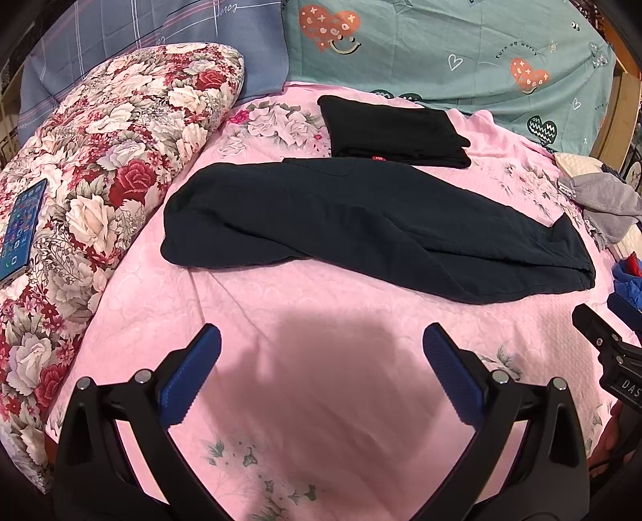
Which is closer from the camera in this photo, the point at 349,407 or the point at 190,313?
the point at 349,407

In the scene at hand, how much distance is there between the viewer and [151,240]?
0.260 meters

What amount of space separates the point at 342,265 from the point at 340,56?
0.571 m

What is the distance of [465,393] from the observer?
6.7cm

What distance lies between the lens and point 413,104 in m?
0.478

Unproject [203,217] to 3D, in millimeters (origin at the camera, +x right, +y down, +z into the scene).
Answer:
(-122, -40, 235)

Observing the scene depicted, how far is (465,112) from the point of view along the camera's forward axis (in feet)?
1.652

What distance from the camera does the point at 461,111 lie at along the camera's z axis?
50.5 cm

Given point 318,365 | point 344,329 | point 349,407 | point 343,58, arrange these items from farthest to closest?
point 343,58 > point 344,329 > point 318,365 > point 349,407

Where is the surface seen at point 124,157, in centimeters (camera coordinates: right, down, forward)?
(-24.9, -12.5, 22.3)

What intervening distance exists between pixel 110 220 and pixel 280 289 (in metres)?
0.219

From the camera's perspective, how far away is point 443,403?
0.501 feet

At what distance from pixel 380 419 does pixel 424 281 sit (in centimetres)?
13.1

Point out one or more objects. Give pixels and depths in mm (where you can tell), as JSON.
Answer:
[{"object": "folded black garment", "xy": [397, 132], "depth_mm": 370}, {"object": "phone", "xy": [22, 229]}, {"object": "floral pillow", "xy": [108, 168]}]

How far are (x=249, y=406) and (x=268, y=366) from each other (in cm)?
3.7

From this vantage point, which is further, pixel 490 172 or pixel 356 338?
pixel 490 172

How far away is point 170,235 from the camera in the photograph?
0.215 m

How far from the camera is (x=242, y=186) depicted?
0.797 ft
